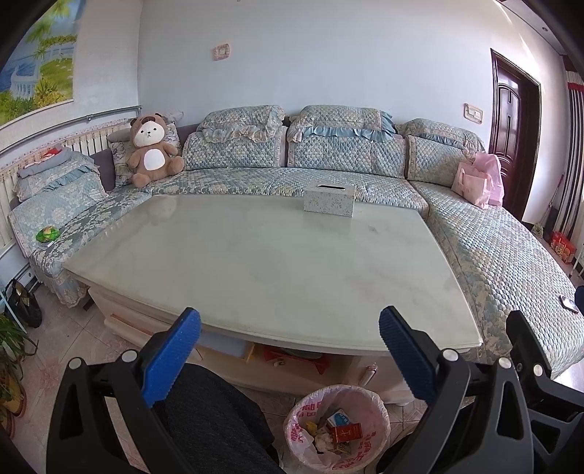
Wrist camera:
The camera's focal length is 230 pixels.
The camera sees pixel (x=121, y=237) at a depth of 71.7cm.
Looking through the camera, pixel (x=136, y=121) is about 137.3cm away.
Measured in 3D, the distance from pixel (x=396, y=324) to pixel (x=260, y=206) is 84.0cm.
The camera sees pixel (x=260, y=206) at a depth of 89.3cm.
Pixel (x=304, y=208) has a depth from the camera of 83.6cm.
In this image, the depth of pixel (x=396, y=324) is roughly 9.4cm.
Between pixel (x=362, y=289) and pixel (x=465, y=217), the lens is nearest to pixel (x=362, y=289).
